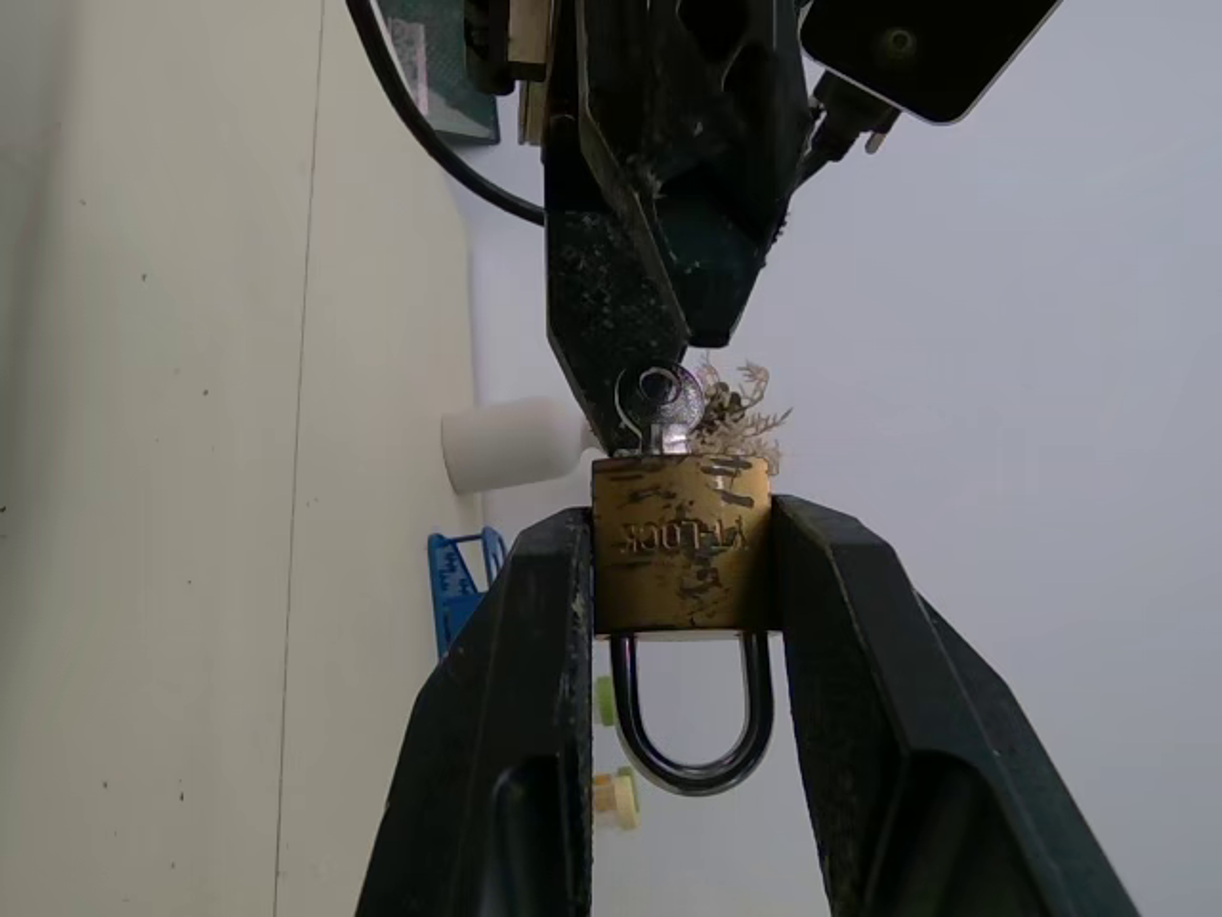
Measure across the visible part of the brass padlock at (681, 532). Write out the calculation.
Actual span ≈ 2.2 cm
Edge pixels: (679, 456), (685, 629)
Span in pixels = √((685 − 679)² + (629 − 456)²) = 173 px
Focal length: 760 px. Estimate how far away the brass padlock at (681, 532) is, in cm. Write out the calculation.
Distance = focal length × actual span ÷ span in pixels = 760 × 2.2 ÷ 173 = 9.7 cm
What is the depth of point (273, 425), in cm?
32.0
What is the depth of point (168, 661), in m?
0.23
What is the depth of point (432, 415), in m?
0.58
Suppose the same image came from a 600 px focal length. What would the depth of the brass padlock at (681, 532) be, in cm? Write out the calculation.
Distance = focal length × actual span ÷ span in pixels = 600 × 2.2 ÷ 173 = 7.6 cm
